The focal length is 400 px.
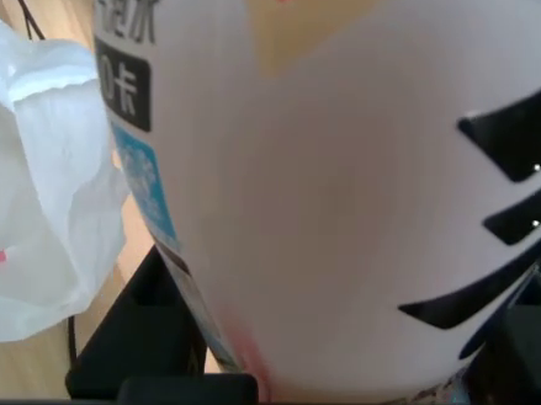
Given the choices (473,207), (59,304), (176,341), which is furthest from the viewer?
(59,304)

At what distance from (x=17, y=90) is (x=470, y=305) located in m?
0.23

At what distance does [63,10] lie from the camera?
59.1cm

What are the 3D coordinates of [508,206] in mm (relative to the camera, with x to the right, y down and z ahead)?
(31, 0, 51)

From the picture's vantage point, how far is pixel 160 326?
0.254 feet

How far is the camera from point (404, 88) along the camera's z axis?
0.04m

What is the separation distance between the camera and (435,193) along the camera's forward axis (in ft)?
0.16

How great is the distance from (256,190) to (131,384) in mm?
39

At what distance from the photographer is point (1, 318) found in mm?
177

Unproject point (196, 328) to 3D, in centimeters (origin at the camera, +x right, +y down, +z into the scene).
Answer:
(-1.5, 2.5, 8.1)

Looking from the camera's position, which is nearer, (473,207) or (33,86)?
(473,207)

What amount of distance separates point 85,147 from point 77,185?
0.02m

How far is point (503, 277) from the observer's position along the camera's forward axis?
2.32 inches

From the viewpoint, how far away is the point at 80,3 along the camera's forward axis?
0.59 metres

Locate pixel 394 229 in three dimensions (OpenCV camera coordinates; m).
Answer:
(0.016, 0.004, 0.051)

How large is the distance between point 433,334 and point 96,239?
0.632 feet

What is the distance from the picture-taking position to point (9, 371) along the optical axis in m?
0.28

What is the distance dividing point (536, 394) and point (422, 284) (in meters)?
0.03

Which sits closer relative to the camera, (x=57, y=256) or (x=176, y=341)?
(x=176, y=341)

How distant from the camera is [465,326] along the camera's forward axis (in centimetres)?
6.4

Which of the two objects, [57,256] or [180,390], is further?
[57,256]

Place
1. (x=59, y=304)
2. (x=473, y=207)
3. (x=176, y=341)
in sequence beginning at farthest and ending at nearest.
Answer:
1. (x=59, y=304)
2. (x=176, y=341)
3. (x=473, y=207)

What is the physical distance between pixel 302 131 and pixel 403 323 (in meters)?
0.03
